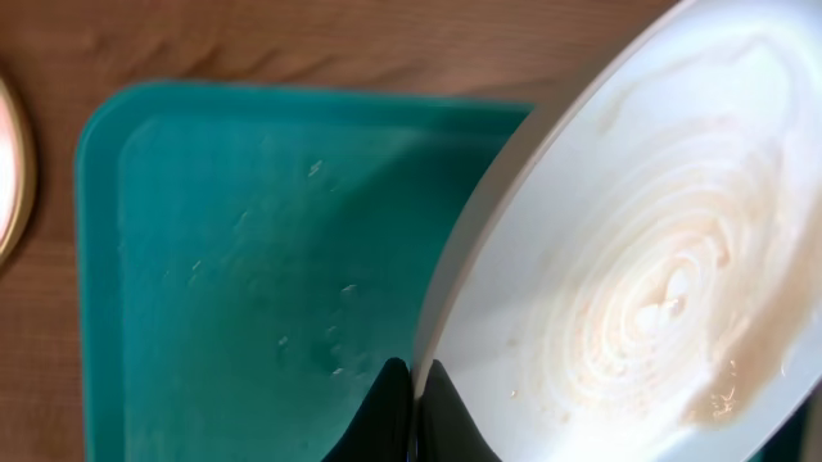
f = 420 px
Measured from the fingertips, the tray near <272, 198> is 7.0in away.
